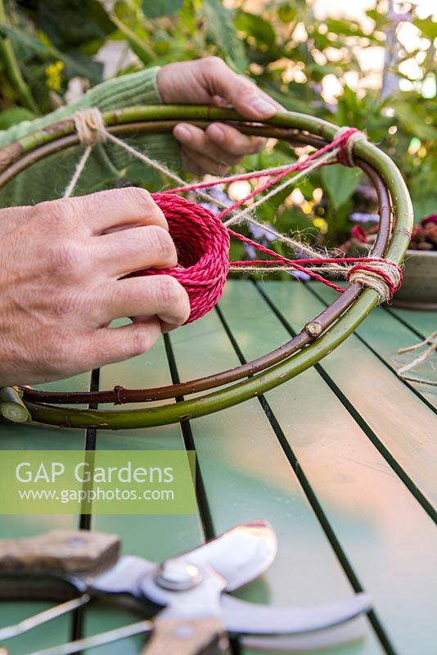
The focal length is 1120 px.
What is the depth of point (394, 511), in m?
0.631
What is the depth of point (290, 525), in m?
0.612
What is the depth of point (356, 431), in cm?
72.4
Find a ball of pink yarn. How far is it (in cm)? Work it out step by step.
Pixel: (196, 252)
Edges: (180, 196), (209, 309)
Span in pixels = √((209 − 180)² + (309 − 196)²) = 117 px
True span ≈ 7.2 cm
Depth = focal length × true span / span in pixels = 1120 × 7.2 / 117 = 68.9 cm
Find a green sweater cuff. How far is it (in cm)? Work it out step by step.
Pixel: (132, 97)
Edges: (118, 77), (170, 166)
Span in pixels = √((170 − 118)² + (166 − 77)²) = 103 px
True span ≈ 8.9 cm
Depth = focal length × true span / span in pixels = 1120 × 8.9 / 103 = 96.8 cm
